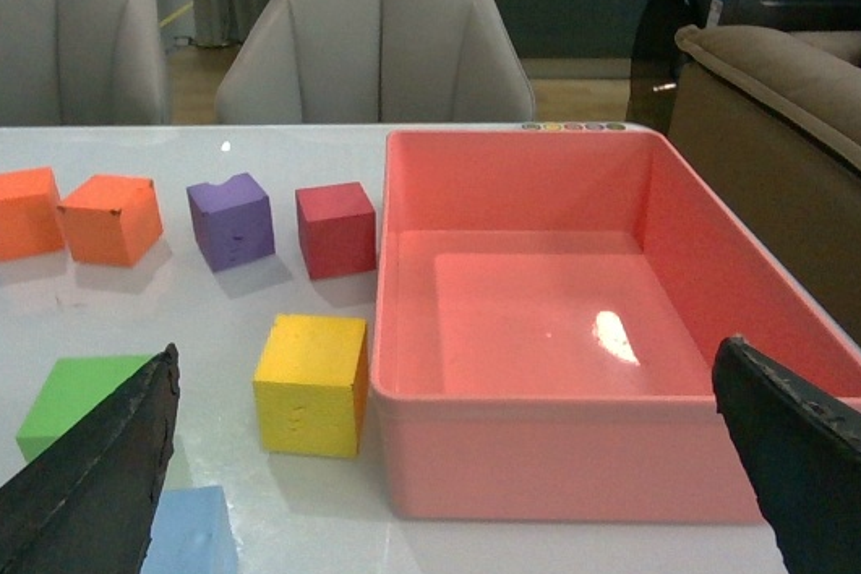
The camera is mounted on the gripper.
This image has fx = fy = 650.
Q1. If this photo were turned upside down, which would then appear higher in it: the paler blue block at x=192, y=555 or the yellow cube at x=310, y=376?
A1. the paler blue block

Q2. After a horizontal flip of the image, would the green cube at x=80, y=385 sit on the left side of the yellow cube at x=310, y=376?
A2. no

Q3. If you stood in front of the camera, facing it, which way, right or left, would you turn your head to look straight at the green cube at x=80, y=385?
A3. right

Q4. In the camera view, which side of the yellow cube at x=310, y=376, left or right, faces away from the gripper?
A4. left

Q5. Starting from the centre of the picture, which direction leads away from the paler blue block at x=192, y=555, right or left?
A5. right

